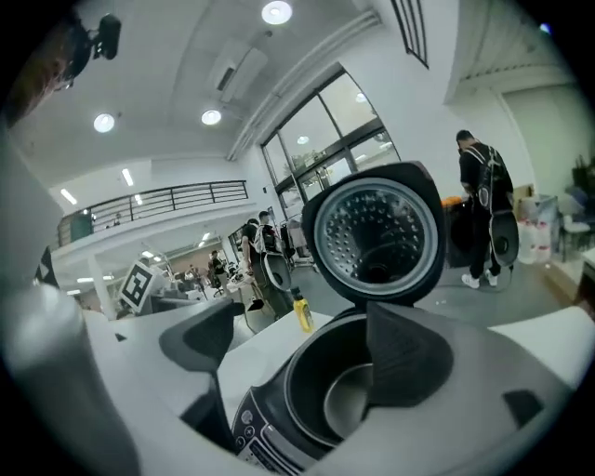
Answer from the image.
From the lens, point <293, 156> is about 3.8 m away.
For point <306, 160> versus point <240, 185>, closer to the camera is point <306, 160>.
In this photo, of point <318, 107> and point <228, 196>, the one closer to the camera is point <318, 107>.
Looking at point <323, 117> and point <271, 294>, what sits nearer the lens is point <271, 294>.
